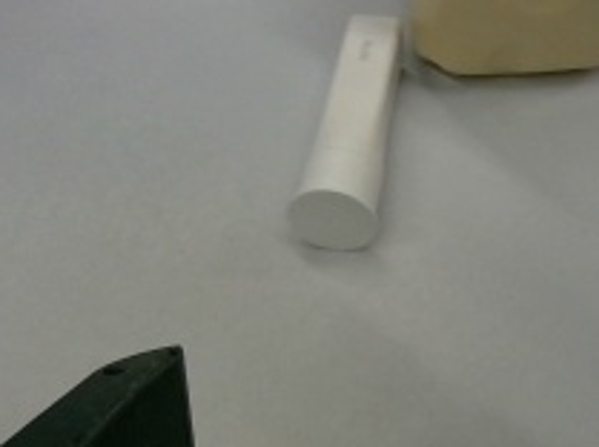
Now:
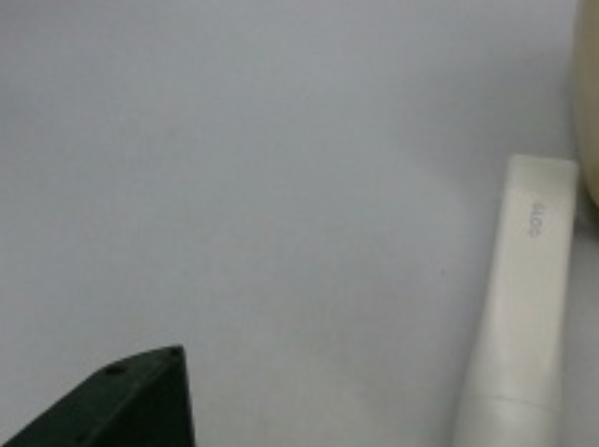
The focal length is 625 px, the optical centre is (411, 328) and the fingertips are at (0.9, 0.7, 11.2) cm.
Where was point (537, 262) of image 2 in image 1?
[364, 74]
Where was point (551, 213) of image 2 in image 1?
[377, 47]
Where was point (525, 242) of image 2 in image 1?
[355, 64]
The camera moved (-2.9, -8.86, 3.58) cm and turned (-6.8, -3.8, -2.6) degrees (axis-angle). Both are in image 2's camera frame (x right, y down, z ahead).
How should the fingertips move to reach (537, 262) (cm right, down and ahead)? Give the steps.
Match in image 1: (364, 74)
Lens distortion: small
With the camera's turn undone = (364, 74) rotated by (6.8, 3.8, 2.6) degrees = (418, -18)
Disparity in y = -18 - 262 = -280 px
Pixels from centre = -18 - 328 = -346 px
Depth = (focal length * move down - pixels from centre * move ahead) / disparity = (625 * (-8.86) - (-346) * 3.58) / (-280) = (-5537.5 - (-1238.68)) / (-280) = -4298.82 / (-280) = 15.4 cm
Right of the camera = (x - centre x) * depth / focal length = (537 - 411) * 15.4 / 625 = 3.1 cm
Down from the camera = (y - centre y) * depth / focal length = (262 - 328) * 15.4 / 625 = -1.6 cm
Offset = (right, down, depth) - fingertips = (3.1, -1.6, 15.4) - (0.9, 0.7, 11.2) = (2.2, -2.3, 4.2) cm
Between the fingers? no
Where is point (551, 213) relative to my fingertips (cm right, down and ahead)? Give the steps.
Match in image 1: (377, 47)
Lens distortion: small
With the camera's turn undone = (377, 47) rotated by (6.8, 3.8, 2.6) degrees = (433, -48)
Disparity in y = -48 - 213 = -261 px
Pixels from centre = -48 - 328 = -376 px
Depth = (focal length * move down - pixels from centre * move ahead) / disparity = (625 * (-8.86) - (-376) * 3.58) / (-261) = (-5537.5 - (-1346.08)) / (-261) = -4191.42 / (-261) = 16.1 cm
Right of the camera = (x - centre x) * depth / focal length = (551 - 411) * 16.1 / 625 = 3.6 cm
Down from the camera = (y - centre y) * depth / focal length = (213 - 328) * 16.1 / 625 = -3.0 cm
Offset = (right, down, depth) - fingertips = (3.6, -3.0, 16.1) - (0.9, 0.7, 11.2) = (2.7, -3.7, 4.9) cm
Between the fingers? no
